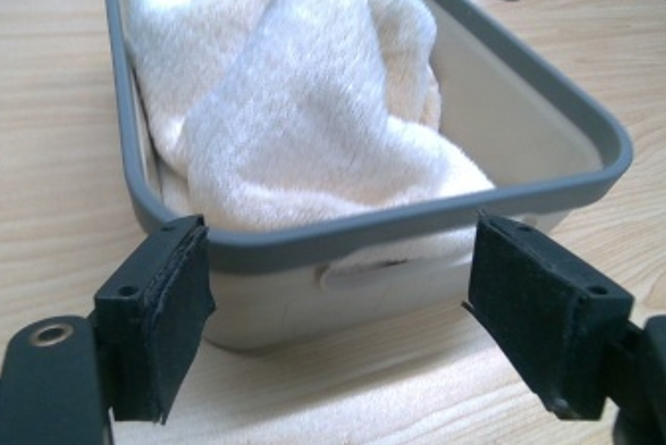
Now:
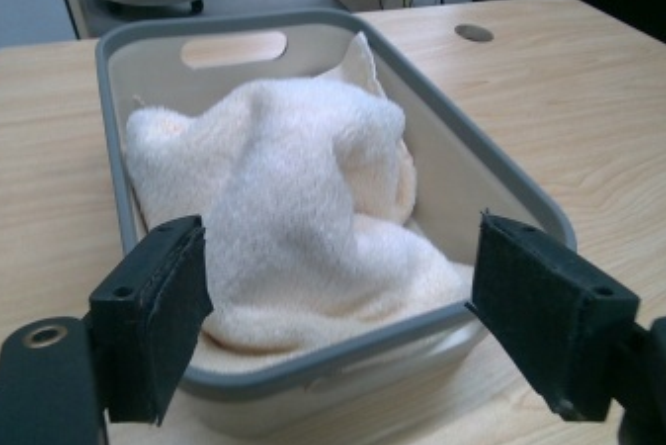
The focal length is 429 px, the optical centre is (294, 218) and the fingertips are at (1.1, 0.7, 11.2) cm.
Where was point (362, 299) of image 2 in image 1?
[388, 189]
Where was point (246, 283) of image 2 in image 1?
[257, 153]
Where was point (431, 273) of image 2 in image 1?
[462, 181]
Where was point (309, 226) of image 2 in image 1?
[335, 84]
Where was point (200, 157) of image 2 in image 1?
[212, 25]
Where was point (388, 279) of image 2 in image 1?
[418, 169]
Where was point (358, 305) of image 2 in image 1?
[383, 196]
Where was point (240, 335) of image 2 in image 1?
[247, 213]
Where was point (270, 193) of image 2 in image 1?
[292, 45]
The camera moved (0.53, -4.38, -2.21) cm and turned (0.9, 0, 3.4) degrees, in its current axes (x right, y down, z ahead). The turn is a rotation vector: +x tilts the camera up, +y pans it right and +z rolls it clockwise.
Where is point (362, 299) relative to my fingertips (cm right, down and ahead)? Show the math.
Same point in image 1: (388, 189)
Lens distortion: small
With the camera's turn undone = (388, 189) rotated by (-0.9, 0, -3.4) degrees = (386, 190)
Disparity in y = 190 - 299 = -109 px
Pixels from centre = 190 - 218 = -28 px
Depth = (focal length · move down - pixels from centre · move ahead) / disparity = (429 · (-4.38) - (-28) · (-2.21)) / (-109) = (-1879.02 - 61.88) / (-109) = -1940.9 / (-109) = 17.8 cm
Right of the camera = (x - centre x) · depth / focal length = (362 - 294) · 17.8 / 429 = 2.8 cm
Down from the camera = (y - centre y) · depth / focal length = (299 - 218) · 17.8 / 429 = 3.4 cm
From the fingertips = (right, down, depth) - fingertips = (2.8, 3.4, 17.8) - (1.1, 0.7, 11.2) = (1.7, 2.7, 6.6) cm
Between the fingers? no
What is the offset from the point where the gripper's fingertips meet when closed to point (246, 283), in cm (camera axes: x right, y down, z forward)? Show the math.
Same point in image 1: (257, 153)
Lens distortion: small
With the camera's turn undone = (257, 153) rotated by (-0.9, 0, -3.4) degrees = (253, 162)
Disparity in y = 162 - 283 = -121 px
Pixels from centre = 162 - 218 = -56 px
Depth = (focal length · move down - pixels from centre · move ahead) / disparity = (429 · (-4.38) - (-56) · (-2.21)) / (-121) = (-1879.02 - 123.76) / (-121) = -2002.78 / (-121) = 16.6 cm
Right of the camera = (x - centre x) · depth / focal length = (246 - 294) · 16.6 / 429 = -1.9 cm
Down from the camera = (y - centre y) · depth / focal length = (283 - 218) · 16.6 / 429 = 2.5 cm
From the fingertips = (right, down, depth) - fingertips = (-1.9, 2.5, 16.6) - (1.1, 0.7, 11.2) = (-3.0, 1.8, 5.4) cm
Between the fingers? no
